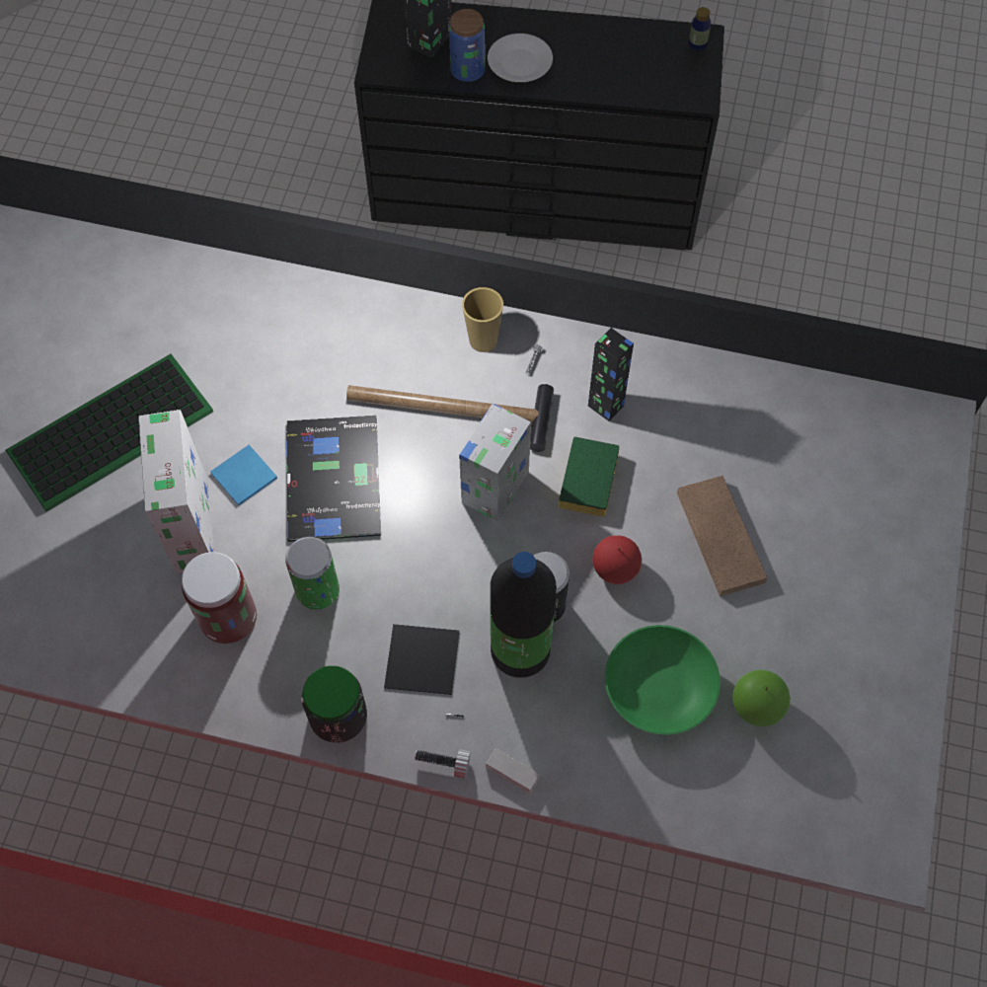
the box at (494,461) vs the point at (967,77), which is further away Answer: the point at (967,77)
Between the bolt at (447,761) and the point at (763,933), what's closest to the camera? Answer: the bolt at (447,761)
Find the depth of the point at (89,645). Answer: 6.7 feet
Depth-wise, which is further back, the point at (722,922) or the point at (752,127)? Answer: the point at (752,127)
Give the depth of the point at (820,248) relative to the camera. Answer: 11.4 feet
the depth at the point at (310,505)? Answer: 7.0 feet
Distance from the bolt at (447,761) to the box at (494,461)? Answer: 1.4 feet
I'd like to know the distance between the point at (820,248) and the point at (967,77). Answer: 2.4 feet
